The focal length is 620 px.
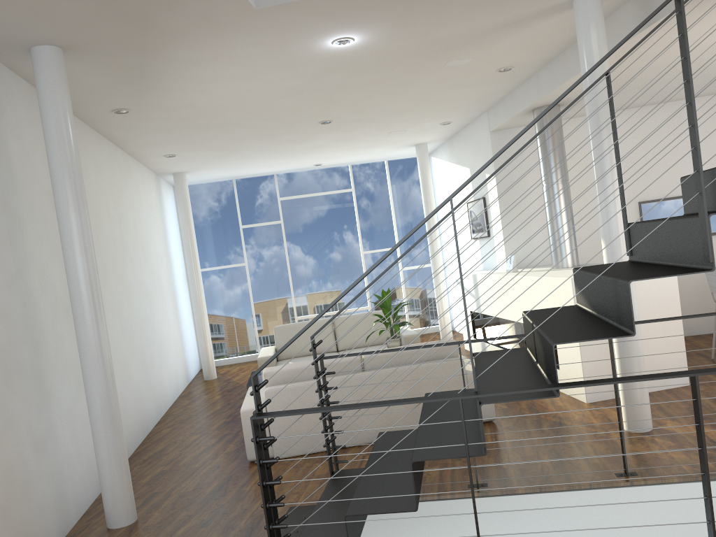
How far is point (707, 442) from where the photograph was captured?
3158 mm

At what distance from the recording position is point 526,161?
6.00 m

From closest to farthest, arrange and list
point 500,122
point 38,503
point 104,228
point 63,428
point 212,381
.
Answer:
1. point 38,503
2. point 63,428
3. point 104,228
4. point 500,122
5. point 212,381

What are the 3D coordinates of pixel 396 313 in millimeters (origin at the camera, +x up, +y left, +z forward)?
(-247, -327, 5312)

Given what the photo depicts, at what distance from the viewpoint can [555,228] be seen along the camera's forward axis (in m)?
5.19

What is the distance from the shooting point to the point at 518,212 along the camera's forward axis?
238 inches

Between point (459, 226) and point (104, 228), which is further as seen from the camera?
point (459, 226)

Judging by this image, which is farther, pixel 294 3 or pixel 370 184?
pixel 370 184

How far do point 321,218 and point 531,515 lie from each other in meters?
5.92

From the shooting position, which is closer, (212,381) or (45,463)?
(45,463)

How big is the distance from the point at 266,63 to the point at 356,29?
0.65m

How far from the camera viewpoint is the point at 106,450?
309 cm

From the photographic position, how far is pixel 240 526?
2.92 m

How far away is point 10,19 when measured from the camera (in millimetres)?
2682

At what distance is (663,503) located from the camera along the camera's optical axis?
2.79 meters

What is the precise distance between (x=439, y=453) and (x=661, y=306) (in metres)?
2.80

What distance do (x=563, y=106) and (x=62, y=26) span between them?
3.96 m

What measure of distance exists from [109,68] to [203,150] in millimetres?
2597

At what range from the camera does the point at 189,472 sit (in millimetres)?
3846

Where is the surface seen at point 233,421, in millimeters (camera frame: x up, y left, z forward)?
(-1104, 1004, 5013)

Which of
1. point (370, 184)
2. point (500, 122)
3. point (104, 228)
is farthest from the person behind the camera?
point (370, 184)

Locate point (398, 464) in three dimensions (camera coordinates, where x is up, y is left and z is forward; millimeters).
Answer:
(-723, -164, 2492)

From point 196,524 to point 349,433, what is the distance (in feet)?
3.83
